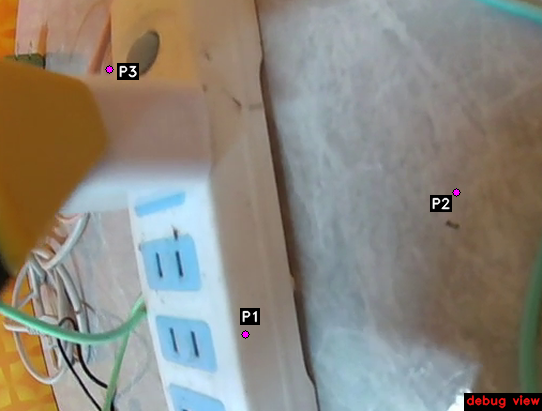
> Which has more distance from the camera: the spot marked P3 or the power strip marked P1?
the spot marked P3
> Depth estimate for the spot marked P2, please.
9.3 cm
